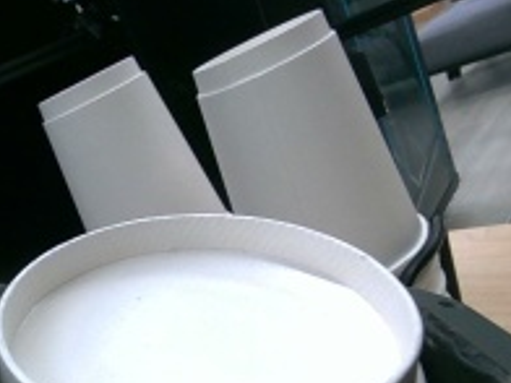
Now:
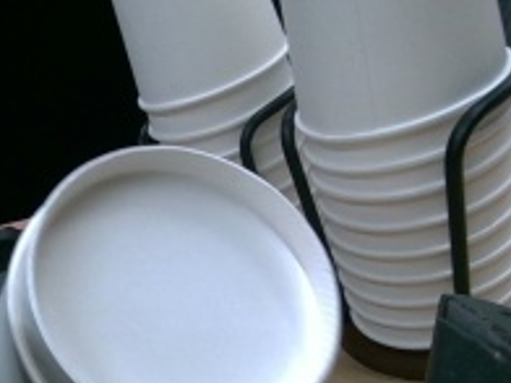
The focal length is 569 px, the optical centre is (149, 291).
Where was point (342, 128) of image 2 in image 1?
hidden
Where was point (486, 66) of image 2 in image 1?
[407, 233]
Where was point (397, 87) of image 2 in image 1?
hidden
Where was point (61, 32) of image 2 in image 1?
out of view
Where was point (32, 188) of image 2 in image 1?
out of view
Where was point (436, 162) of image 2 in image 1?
hidden
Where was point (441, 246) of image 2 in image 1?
out of view
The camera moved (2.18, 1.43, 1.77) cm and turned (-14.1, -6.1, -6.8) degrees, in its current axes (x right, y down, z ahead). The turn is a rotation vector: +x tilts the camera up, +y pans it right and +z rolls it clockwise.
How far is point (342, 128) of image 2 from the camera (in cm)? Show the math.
Same point in image 1: hidden, so can't triangulate
Depth by eye ~ 22.6 cm
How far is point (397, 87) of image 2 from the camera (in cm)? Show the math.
Same point in image 1: hidden, so can't triangulate
Depth by eye ~ 20.6 cm
